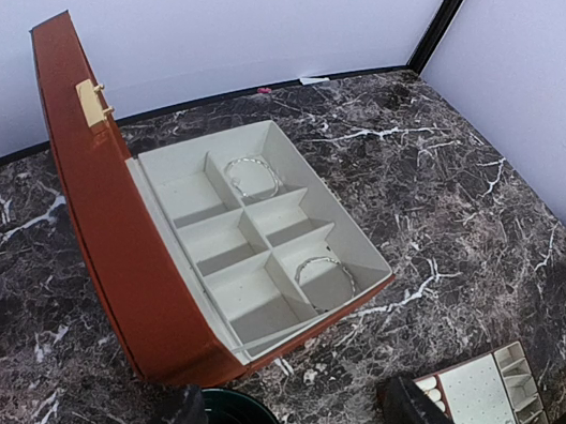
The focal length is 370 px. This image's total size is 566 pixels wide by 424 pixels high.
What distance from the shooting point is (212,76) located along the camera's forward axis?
1.682 feet

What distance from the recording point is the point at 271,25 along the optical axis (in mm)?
499

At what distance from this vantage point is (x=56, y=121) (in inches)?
5.67

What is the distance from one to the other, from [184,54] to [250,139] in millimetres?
158

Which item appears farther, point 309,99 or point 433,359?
point 309,99

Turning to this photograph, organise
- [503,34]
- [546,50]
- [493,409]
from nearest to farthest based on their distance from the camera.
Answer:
[493,409] → [546,50] → [503,34]

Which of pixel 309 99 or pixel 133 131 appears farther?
pixel 309 99

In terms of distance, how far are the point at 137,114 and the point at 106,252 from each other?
0.407 m

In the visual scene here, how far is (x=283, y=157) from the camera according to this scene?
1.390 ft

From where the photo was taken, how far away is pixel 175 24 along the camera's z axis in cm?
40.5

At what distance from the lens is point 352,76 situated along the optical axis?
676mm

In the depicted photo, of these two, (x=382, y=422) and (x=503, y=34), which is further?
(x=503, y=34)

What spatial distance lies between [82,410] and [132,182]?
24.1cm

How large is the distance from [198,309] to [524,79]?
2.665 feet

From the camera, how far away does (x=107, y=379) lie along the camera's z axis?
0.271 m

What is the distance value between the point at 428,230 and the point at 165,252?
1.403 ft

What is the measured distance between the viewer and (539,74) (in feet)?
1.961

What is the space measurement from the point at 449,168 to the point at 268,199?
34.1 cm

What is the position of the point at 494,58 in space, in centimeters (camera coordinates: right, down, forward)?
(46.6, -33.8, 67.0)

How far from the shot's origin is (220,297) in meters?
0.341

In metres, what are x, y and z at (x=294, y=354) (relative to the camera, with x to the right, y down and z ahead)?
(0.010, 0.135, 0.331)

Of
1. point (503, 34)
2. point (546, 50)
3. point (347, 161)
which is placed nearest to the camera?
point (347, 161)

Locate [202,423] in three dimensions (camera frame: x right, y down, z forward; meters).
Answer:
(-0.018, 0.048, 0.072)
